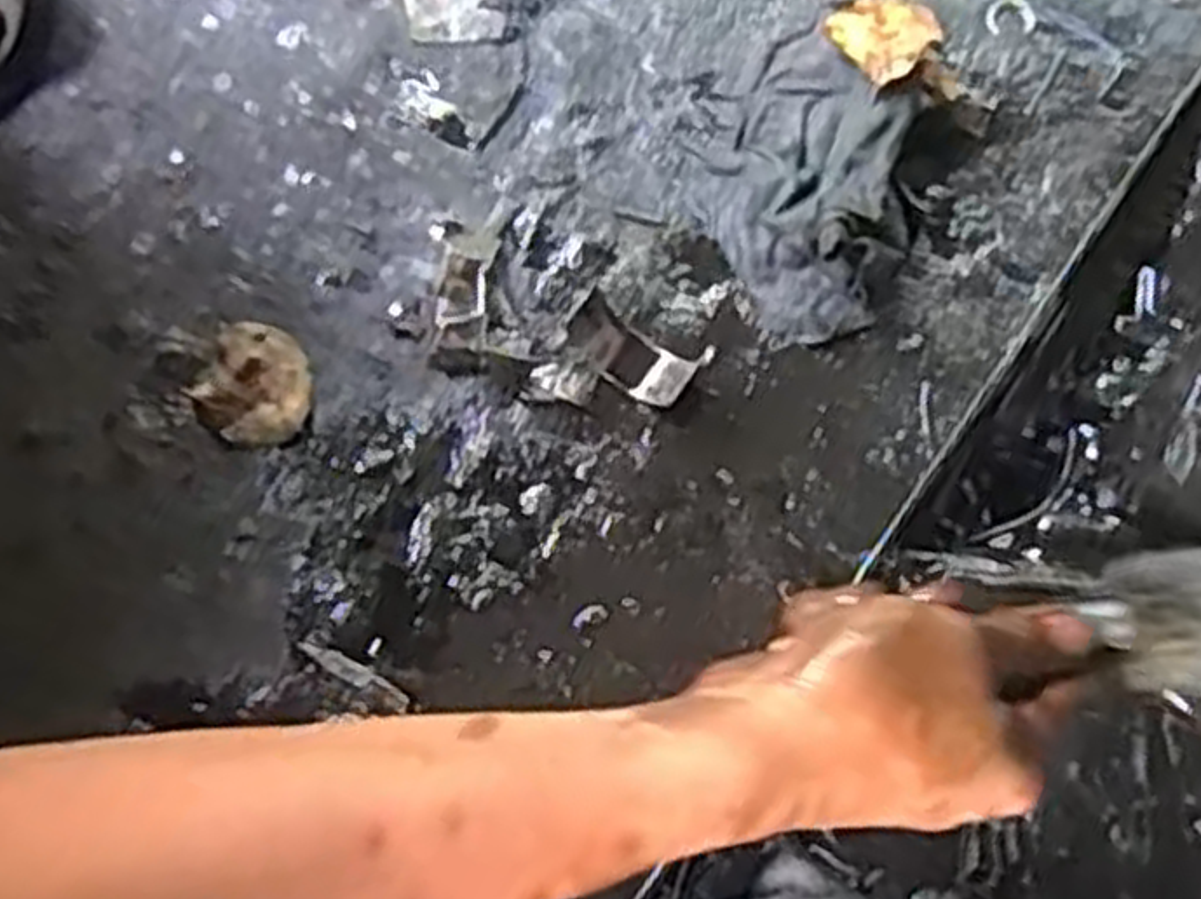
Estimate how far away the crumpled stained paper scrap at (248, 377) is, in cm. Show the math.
Edges: (183, 392), (314, 391)
Real span ≈ 5.7 cm
Span in the image = √((314 − 183)² + (392 − 391)²) = 131 px
Focal length ≈ 1300 px
Depth = focal length × real span / span in the image = 1300 × 5.7 / 131 = 56.6 cm
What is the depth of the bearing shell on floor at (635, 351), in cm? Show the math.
Edges: (569, 320), (688, 390)
Real span ≈ 5.9 cm
Span in the image = √((688 − 569)² + (390 − 320)²) = 138 px
Depth = focal length × real span / span in the image = 1300 × 5.9 / 138 = 55.6 cm
